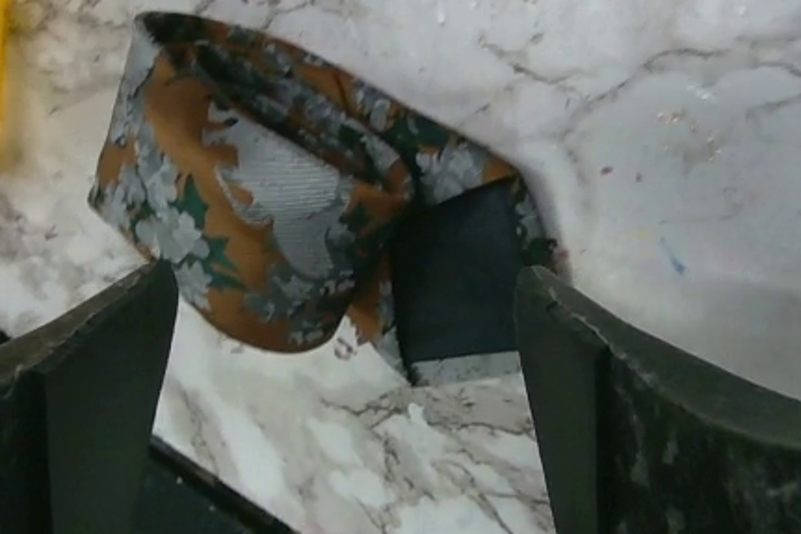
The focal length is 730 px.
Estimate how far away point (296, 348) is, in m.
0.222
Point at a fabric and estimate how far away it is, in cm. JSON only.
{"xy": [259, 168], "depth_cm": 20.1}
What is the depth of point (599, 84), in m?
0.195
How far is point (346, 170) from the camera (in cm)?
23.1
